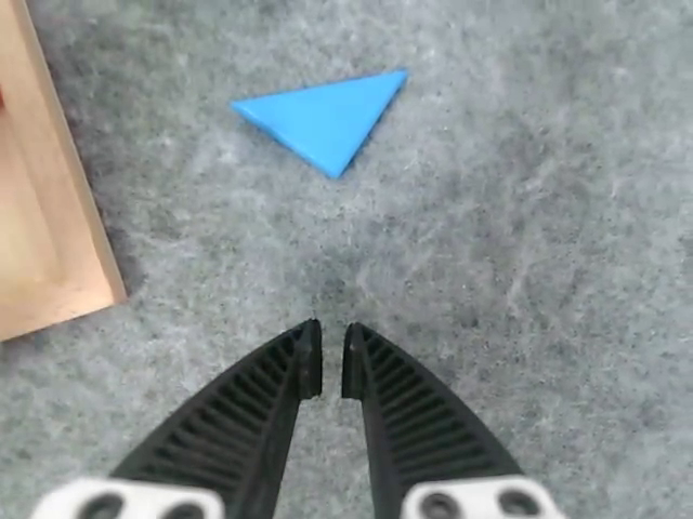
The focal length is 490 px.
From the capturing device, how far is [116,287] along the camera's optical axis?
131mm

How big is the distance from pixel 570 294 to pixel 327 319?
0.244ft

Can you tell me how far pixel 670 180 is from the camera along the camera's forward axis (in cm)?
15.2

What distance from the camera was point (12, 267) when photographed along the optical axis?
0.13 metres

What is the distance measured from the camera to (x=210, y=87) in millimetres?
136

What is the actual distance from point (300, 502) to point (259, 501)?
64 mm

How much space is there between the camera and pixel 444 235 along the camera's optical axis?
144 mm

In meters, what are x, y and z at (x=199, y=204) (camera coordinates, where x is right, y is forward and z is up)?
(-0.045, 0.137, 0.015)

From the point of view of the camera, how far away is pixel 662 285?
0.15 metres

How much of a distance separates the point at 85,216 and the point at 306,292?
0.06 m

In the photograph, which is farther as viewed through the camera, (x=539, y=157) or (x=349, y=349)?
(x=539, y=157)

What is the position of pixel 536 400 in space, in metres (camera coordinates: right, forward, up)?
(0.054, 0.150, -0.043)

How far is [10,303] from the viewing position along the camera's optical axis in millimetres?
124

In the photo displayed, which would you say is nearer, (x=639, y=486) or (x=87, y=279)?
(x=87, y=279)

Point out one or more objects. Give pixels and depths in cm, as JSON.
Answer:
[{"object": "light blue triangle", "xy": [324, 115], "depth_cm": 13.3}]

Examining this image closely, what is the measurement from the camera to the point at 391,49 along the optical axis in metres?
0.14

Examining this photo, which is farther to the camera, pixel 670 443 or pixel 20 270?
pixel 670 443

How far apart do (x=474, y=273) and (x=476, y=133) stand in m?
0.04
